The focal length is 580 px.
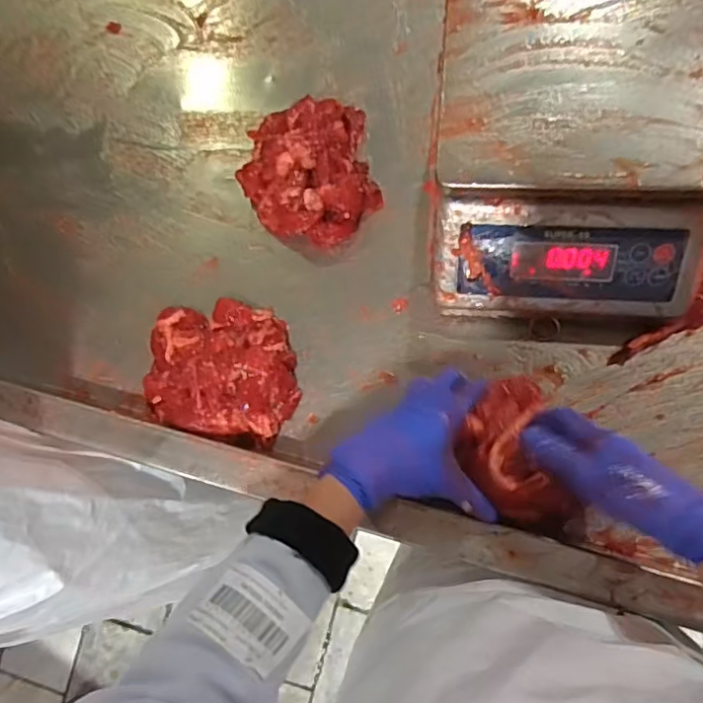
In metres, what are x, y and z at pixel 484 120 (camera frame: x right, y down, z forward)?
(0.105, -0.175, 0.478)

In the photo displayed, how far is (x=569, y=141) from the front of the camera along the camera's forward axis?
46.5 centimetres

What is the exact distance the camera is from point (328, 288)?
59.1cm

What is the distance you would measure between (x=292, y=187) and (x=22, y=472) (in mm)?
362

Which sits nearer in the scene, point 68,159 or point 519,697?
point 519,697

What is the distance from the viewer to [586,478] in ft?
1.273

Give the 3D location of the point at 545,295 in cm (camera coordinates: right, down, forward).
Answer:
(17.0, -4.6, 50.8)

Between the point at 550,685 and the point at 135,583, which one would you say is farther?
the point at 135,583

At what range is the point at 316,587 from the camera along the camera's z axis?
0.379m

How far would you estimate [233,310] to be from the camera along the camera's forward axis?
59.0 centimetres

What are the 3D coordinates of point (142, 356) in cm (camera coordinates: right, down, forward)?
(-21.2, 1.0, 61.6)

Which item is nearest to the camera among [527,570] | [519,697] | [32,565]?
[519,697]

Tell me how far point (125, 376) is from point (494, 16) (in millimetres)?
464

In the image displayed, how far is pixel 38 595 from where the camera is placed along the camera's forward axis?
1.813 ft

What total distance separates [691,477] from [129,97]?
0.690 m

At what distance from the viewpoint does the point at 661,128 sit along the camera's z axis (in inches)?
17.81

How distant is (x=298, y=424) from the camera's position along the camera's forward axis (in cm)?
56.7

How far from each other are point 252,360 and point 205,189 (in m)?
0.210

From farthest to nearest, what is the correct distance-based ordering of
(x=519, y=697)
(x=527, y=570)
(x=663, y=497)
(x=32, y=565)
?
(x=32, y=565), (x=527, y=570), (x=663, y=497), (x=519, y=697)

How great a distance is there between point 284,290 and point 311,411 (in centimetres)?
12.6

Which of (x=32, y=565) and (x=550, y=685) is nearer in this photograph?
(x=550, y=685)

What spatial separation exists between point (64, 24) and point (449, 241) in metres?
0.527

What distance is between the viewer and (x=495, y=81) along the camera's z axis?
0.485 m
